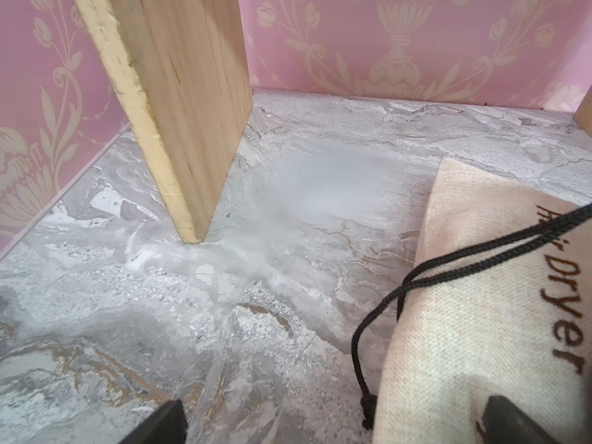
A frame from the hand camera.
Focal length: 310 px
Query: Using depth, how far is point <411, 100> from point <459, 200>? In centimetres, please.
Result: approximately 23.9 centimetres
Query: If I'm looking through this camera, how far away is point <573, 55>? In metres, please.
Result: approximately 0.332 metres
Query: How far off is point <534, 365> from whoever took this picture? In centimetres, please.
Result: approximately 9.2 centimetres
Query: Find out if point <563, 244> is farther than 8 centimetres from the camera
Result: yes
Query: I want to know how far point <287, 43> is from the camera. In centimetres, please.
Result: approximately 38.9 centimetres
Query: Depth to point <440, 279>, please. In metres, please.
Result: approximately 0.113 metres
